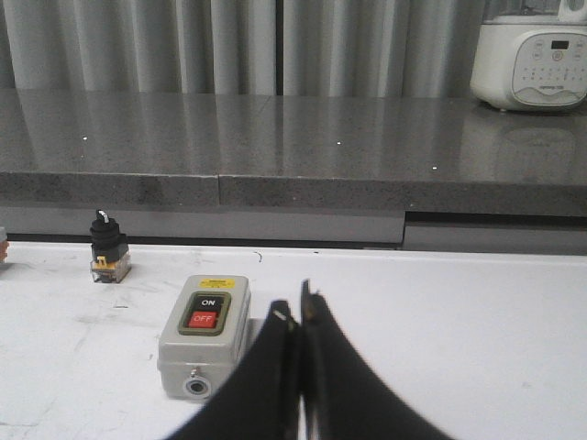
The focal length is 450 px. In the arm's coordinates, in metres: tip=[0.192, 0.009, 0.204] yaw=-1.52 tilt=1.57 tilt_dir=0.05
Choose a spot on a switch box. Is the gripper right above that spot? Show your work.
Switch box: at (203, 343)
Spot straight below the gripper: below the image
Error right in the image ≈ -0.073 m
Error up in the image ≈ 0.169 m
Image right, in the arm's axes = (cos(yaw), sin(yaw)) = (cos(-1.52), sin(-1.52)) = (0.051, -0.999)
Image up, in the arm's axes = (-sin(yaw), cos(yaw)) = (0.999, 0.051)
Move = error right × image right + error up × image up = -0.073 × (0.051, -0.999) + 0.169 × (0.999, 0.051) = (0.165, 0.082) m
Target = tip + move = (0.192, 0.009) + (0.165, 0.082) = (0.357, 0.091) m
Length of the move = √(0.165² + 0.082²) = 0.184 m
Lined up (within 0.02 m)? 0.184 ≥ 0.02, so no
